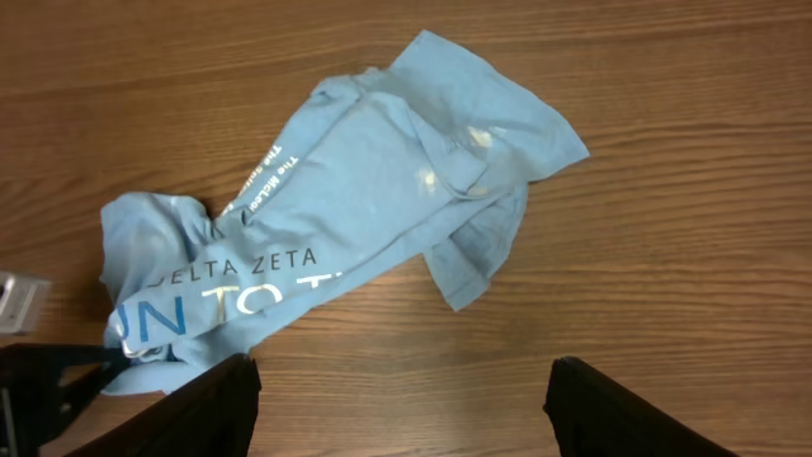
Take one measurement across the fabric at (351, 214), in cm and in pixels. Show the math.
Actual span ≈ 46.6 cm
Opposite edges: (105, 336), (557, 113)
Span in the image = √((557 − 105)² + (336 − 113)²) = 504 px
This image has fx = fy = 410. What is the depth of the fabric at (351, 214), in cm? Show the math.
Depth = focal length × actual span / span in the image = 410 × 46.6 / 504 = 37.9 cm
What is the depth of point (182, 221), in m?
0.39
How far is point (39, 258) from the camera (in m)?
0.43
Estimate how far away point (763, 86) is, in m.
0.35
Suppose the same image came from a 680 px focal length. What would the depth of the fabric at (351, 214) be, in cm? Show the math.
Depth = focal length × actual span / span in the image = 680 × 46.6 / 504 = 62.9 cm
